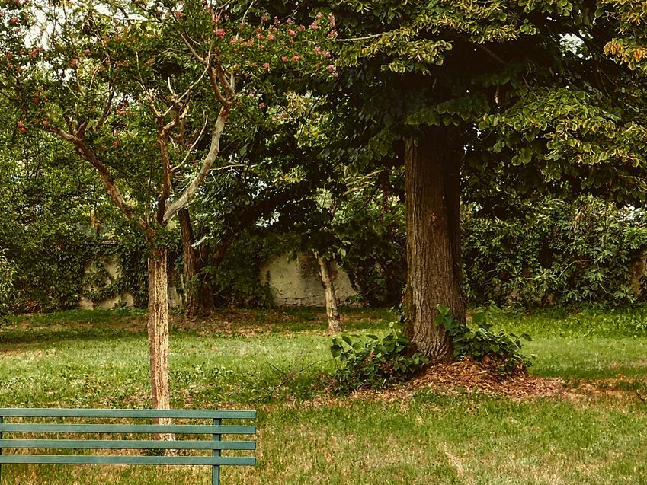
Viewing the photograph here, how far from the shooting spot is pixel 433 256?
12942mm

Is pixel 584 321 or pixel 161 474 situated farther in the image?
pixel 584 321

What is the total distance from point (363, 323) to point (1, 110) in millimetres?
11524

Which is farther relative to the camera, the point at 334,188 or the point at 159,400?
the point at 334,188

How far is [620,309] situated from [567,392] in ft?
41.6

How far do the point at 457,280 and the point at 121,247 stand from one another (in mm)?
18759

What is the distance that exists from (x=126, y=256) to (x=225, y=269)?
6.15 meters

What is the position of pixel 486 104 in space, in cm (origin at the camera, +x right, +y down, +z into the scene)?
(221, -188, 1124)

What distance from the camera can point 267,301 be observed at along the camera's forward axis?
93.2 feet

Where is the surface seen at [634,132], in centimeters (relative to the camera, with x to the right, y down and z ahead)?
(381, -136, 1028)

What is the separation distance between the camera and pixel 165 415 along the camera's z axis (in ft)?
20.1

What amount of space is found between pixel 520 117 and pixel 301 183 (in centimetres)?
488

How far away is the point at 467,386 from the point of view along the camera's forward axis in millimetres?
12027

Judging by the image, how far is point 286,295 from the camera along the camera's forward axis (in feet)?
94.1

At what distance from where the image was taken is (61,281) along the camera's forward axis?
94.6 feet

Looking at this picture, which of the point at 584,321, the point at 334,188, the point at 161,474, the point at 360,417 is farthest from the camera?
the point at 584,321

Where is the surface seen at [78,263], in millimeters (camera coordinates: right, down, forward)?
(-9181, 800, 29596)

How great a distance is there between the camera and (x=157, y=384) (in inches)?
331

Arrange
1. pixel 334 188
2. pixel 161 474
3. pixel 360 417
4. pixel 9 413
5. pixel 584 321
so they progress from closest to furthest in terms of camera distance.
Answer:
1. pixel 9 413
2. pixel 161 474
3. pixel 360 417
4. pixel 334 188
5. pixel 584 321

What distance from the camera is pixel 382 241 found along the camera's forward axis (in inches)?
856

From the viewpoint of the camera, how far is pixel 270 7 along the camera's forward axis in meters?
12.0

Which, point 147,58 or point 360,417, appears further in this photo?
point 360,417

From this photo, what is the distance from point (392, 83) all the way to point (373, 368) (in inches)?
175
